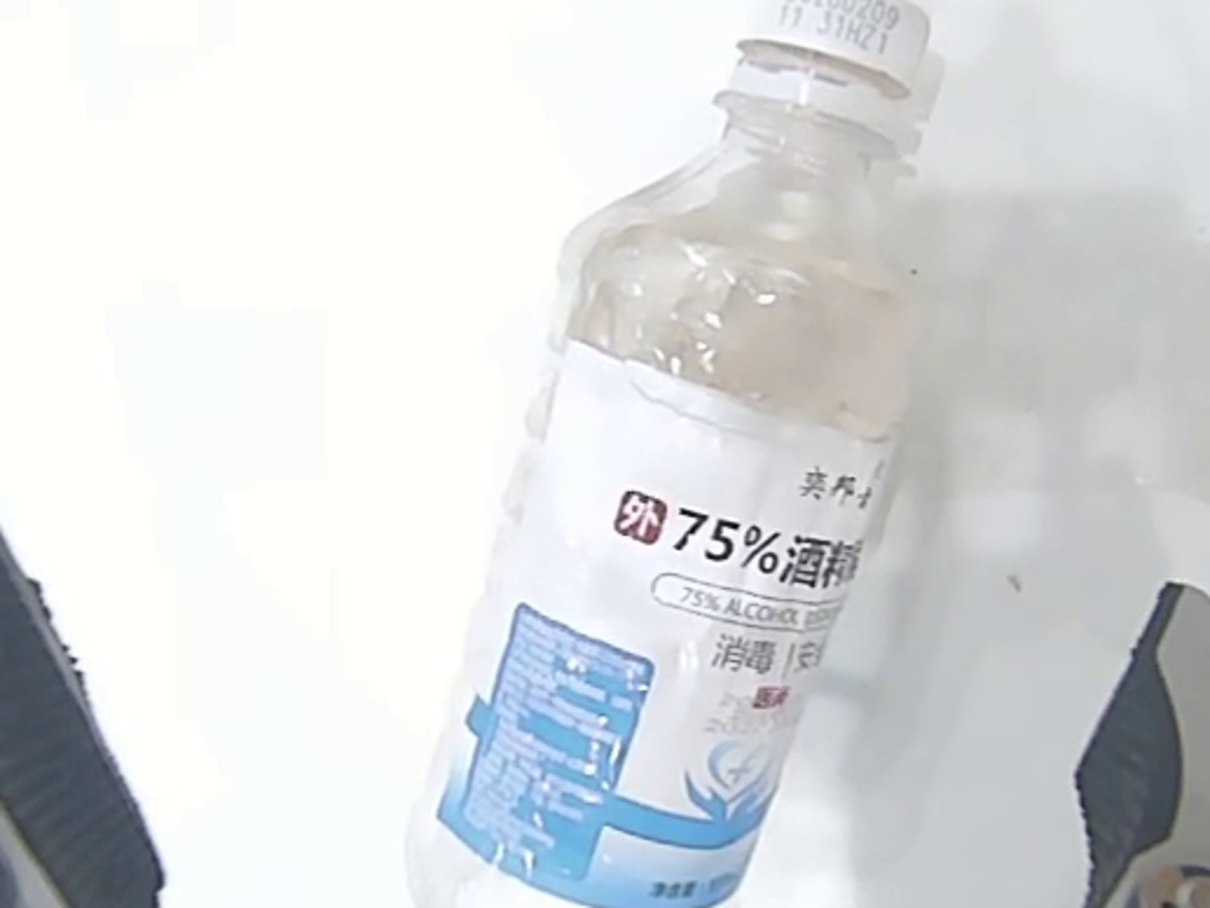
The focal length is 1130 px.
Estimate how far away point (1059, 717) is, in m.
0.235
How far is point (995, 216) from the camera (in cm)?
21.1
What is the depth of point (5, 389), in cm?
25.5
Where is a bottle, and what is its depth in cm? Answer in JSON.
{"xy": [696, 492], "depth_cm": 17.0}
